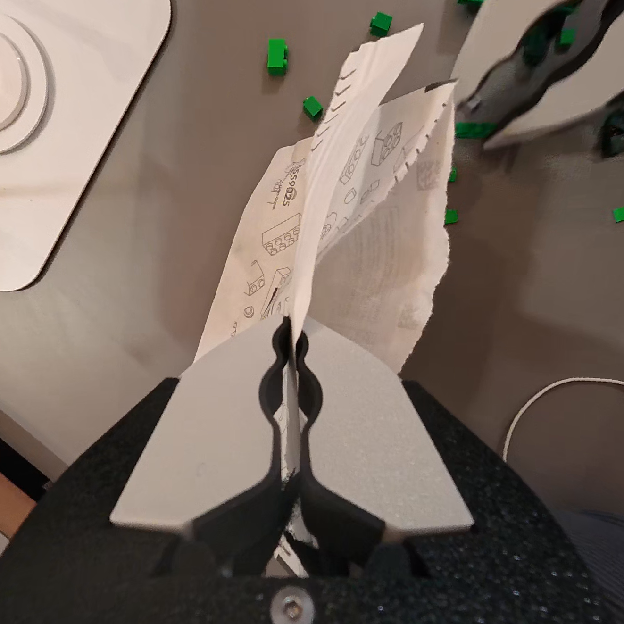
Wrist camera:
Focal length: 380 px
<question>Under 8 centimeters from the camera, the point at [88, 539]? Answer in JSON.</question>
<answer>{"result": true}</answer>
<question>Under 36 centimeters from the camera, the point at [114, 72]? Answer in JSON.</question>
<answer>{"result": true}</answer>
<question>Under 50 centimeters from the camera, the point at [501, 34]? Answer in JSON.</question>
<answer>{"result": true}</answer>
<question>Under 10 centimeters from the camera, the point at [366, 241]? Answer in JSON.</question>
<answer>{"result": false}</answer>
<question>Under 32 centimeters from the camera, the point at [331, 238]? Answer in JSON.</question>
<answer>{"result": true}</answer>
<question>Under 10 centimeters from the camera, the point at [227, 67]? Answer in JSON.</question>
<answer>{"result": false}</answer>
